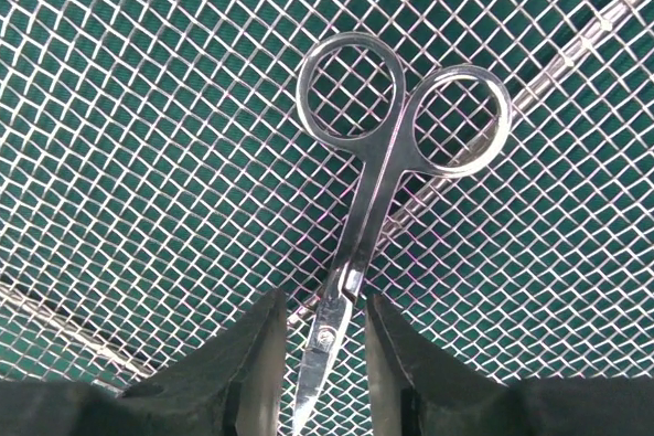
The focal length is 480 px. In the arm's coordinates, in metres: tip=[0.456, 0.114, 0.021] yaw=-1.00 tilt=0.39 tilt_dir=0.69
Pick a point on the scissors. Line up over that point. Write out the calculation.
Scissors: pixel (388, 152)
Spot straight below the gripper: (323, 304)
Error right in the image ≈ 0.017 m
Error up in the image ≈ 0.049 m
Image right, in the arm's axes = (cos(yaw), sin(yaw)) = (cos(-1.00), sin(-1.00)) = (0.540, -0.841)
Image up, in the arm's axes = (-sin(yaw), cos(yaw)) = (0.841, 0.540)
Move = error right * image right + error up * image up = 0.017 * (0.540, -0.841) + 0.049 * (0.841, 0.540) = (0.050, 0.012) m
Target = tip + move = (0.456, 0.114) + (0.050, 0.012) = (0.506, 0.126) m
Distance to move = sqrt(0.050^2 + 0.012^2) = 0.051 m
Lined up already (within 0.02 m)? 0.051 >= 0.02, so no
